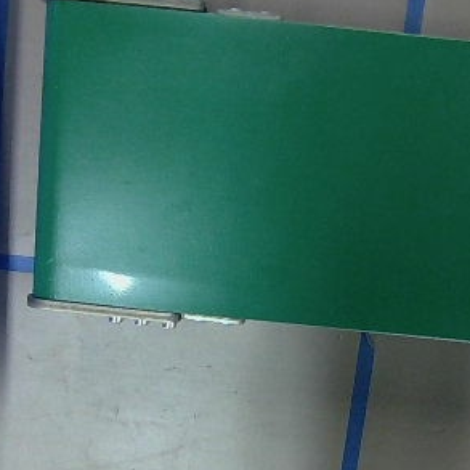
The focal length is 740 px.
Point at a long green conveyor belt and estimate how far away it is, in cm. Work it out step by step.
Pixel: (241, 167)
Edges: (404, 333), (432, 39)
Size in pixels = sqrt((432 - 404)**2 + (333 - 39)**2) = 295 px
Real size ~ 14.8 cm
Depth = focal length * real size / size in pixels = 740 * 14.8 / 295 = 37.1 cm
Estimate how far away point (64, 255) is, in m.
0.386
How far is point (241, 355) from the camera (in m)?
0.463
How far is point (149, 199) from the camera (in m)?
0.382
